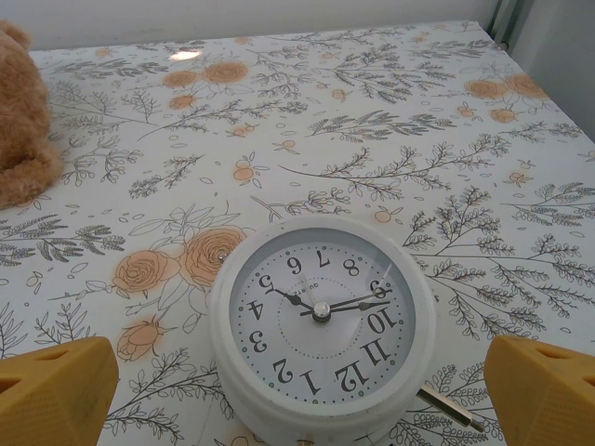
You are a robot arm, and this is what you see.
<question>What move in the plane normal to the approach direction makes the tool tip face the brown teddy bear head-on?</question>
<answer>Left by 17.1 cm / up by 0.5 cm</answer>
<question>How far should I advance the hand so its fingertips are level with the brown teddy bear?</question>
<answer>About 15.4 cm</answer>
